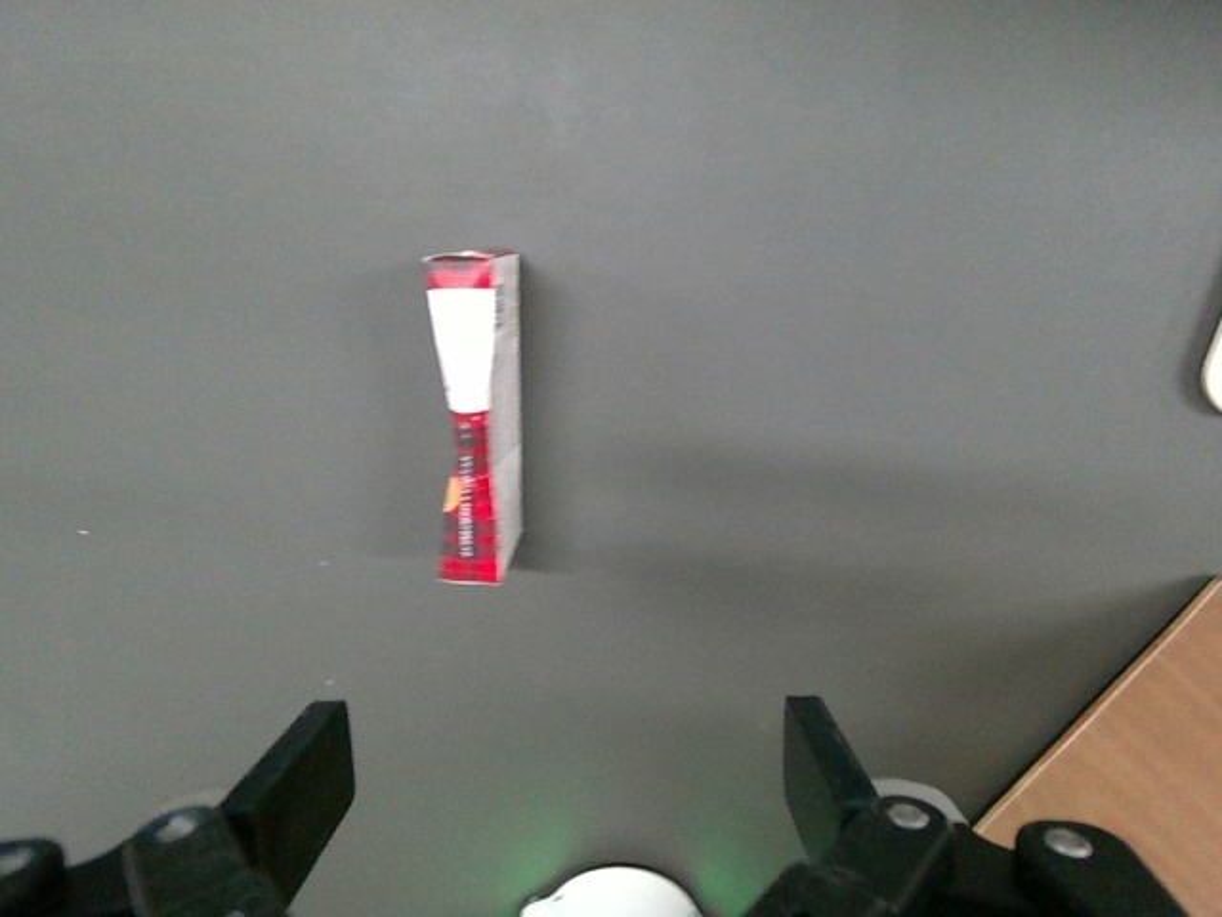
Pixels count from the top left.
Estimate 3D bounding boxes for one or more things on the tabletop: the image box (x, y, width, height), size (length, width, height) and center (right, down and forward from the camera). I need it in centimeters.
1. red and white box: [424, 248, 99, 337]; [21.0, 4.4, 10.4]; [-8.5, -3.2, 50.4] cm

